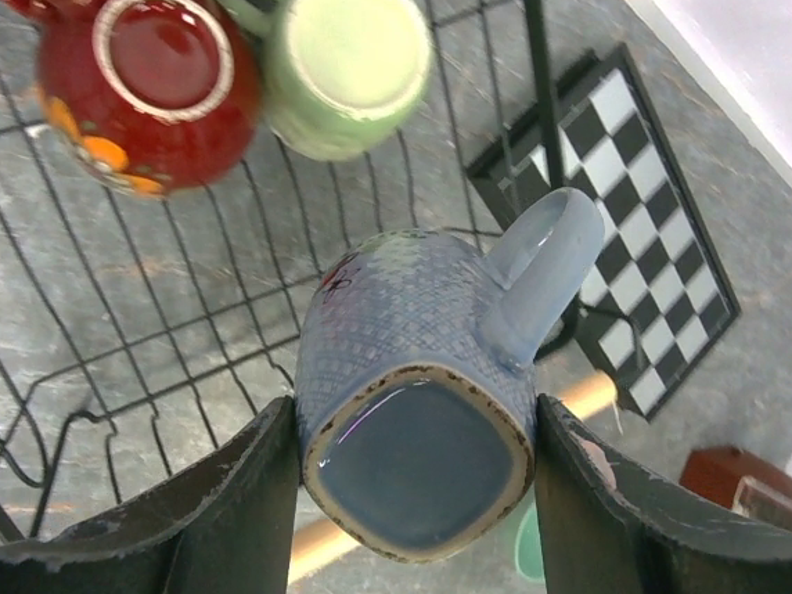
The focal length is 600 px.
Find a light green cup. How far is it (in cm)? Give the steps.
Position in the image: (349, 47)
Edges: (265, 79), (427, 79)
Size in pixels = 427 - 265 = 162 px
Actual size ≈ 8.3 cm
Distance = focal length · actual size / size in pixels = 600 · 8.3 / 162 = 30.7 cm
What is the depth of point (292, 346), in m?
0.439
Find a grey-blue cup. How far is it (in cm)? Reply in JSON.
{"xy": [435, 313], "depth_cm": 12.7}
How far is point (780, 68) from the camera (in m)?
0.537
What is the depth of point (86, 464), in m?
0.392
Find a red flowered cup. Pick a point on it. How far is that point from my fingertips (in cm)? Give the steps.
Where the fingertips would meet: at (418, 407), depth ≈ 14.9 cm
Red flowered cup: at (150, 92), depth ≈ 26.2 cm
Ahead = object depth - fingertip depth = 26.2 - 14.9 = 11.3 cm
Right of the fingertips ≈ -12.0 cm
Down from the fingertips ≈ -12.5 cm
Total distance = √(ahead² + right² + down²) = √(11.3² + (-12.0)² + (-12.5)²) = 20.7 cm
